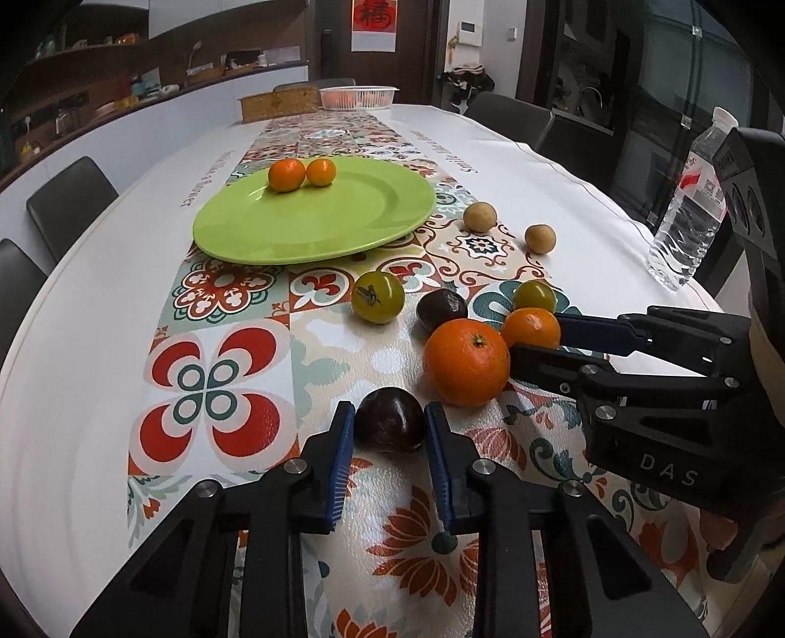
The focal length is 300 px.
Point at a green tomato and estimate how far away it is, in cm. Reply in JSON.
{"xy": [378, 297], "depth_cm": 15.4}
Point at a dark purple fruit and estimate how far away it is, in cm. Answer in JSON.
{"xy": [389, 418], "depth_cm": 10.6}
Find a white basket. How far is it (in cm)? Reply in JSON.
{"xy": [358, 97], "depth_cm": 72.1}
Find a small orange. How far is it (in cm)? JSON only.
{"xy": [531, 328], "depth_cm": 13.8}
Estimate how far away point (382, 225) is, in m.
0.218
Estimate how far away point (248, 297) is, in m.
0.181
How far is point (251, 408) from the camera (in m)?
0.132
